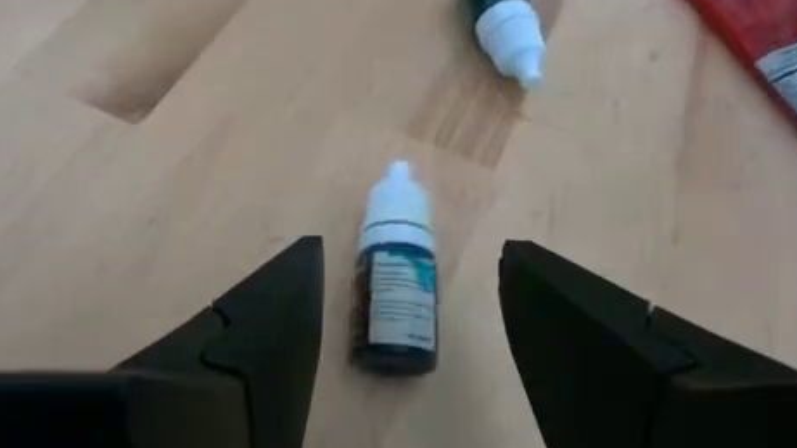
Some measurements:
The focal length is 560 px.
Camera-to-small bottle located at [396, 265] range (m)?

0.124 m

Any idea how wide the small bottle located at [396, 265] is (m)?

0.017 m

